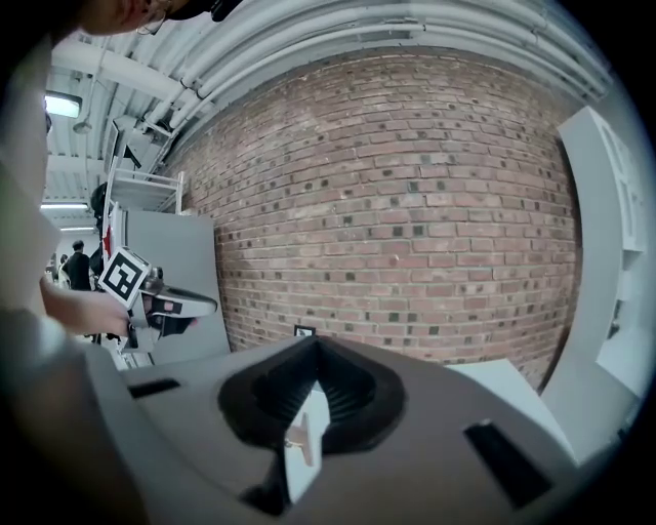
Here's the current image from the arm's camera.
<question>Estimate the real-world distance between pixel 251,143 and pixel 363,220. Answer in a sentence.</question>
<answer>Pixel 251,143 and pixel 363,220 are 82.0 cm apart.</answer>
<question>Estimate the real-world distance between pixel 265,162 and pixel 333,158. Answer in a sentence.</question>
<answer>Pixel 265,162 and pixel 333,158 are 38.1 cm apart.</answer>
<question>Estimate the real-world distance between pixel 441,233 and pixel 321,249. Answer in a sentence.</question>
<answer>Pixel 441,233 and pixel 321,249 are 49.7 cm apart.</answer>
<question>I'd like the distance from the camera to pixel 251,143. Answer in a sentence.</question>
<answer>Pixel 251,143 lies at roughly 75.2 cm from the camera.</answer>
